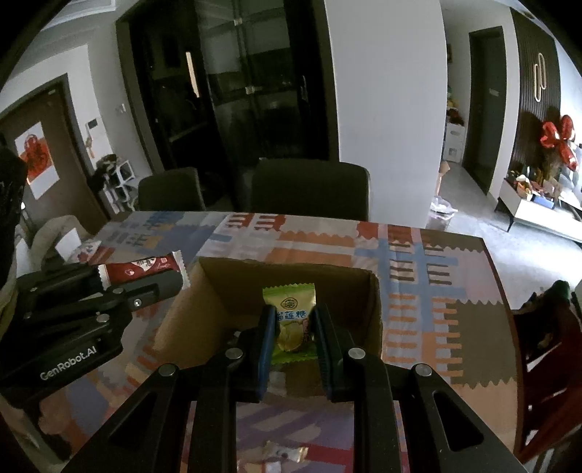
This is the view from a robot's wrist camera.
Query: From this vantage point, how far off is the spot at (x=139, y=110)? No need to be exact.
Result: Somewhere near 1.22 m.
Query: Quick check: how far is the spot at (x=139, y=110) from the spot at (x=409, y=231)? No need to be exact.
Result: It comes to 2.03 m.
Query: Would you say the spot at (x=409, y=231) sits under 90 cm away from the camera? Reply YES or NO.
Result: YES.
